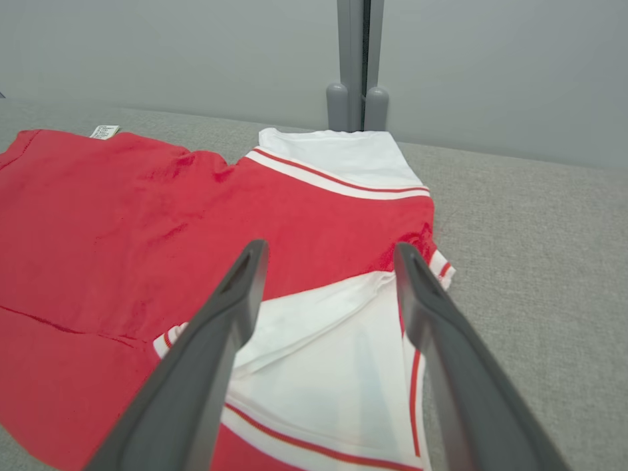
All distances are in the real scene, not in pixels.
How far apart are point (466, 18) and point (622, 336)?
16.23 inches

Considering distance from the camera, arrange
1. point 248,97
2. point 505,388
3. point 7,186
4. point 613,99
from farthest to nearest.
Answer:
point 248,97, point 613,99, point 7,186, point 505,388

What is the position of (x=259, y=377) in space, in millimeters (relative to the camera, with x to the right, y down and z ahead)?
(-31, 80, 185)

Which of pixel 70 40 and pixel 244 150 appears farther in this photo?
pixel 70 40

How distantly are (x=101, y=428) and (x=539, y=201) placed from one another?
0.334m

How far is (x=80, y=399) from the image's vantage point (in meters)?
0.193

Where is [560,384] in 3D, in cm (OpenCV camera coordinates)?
(14.0, 8.5, 17.4)

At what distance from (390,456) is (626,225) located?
0.793 feet

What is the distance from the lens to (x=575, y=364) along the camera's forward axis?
0.178m

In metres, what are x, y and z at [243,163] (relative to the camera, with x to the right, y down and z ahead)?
(-0.062, -0.063, 0.291)

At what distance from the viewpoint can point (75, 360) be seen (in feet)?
0.678

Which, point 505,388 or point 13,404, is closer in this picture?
point 505,388

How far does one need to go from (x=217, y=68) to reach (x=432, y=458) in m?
0.645

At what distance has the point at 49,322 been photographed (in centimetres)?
22.4

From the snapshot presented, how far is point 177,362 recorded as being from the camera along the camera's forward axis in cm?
6.7

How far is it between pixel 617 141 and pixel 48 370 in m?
0.728

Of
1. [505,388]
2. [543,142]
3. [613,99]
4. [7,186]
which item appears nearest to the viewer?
[505,388]

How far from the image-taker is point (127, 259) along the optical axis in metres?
0.244

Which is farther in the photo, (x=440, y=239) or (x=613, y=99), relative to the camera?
(x=613, y=99)

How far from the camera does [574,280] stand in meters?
0.206

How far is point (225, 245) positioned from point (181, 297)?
0.046 m

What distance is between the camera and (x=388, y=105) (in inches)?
21.79

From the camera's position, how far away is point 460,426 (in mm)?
57
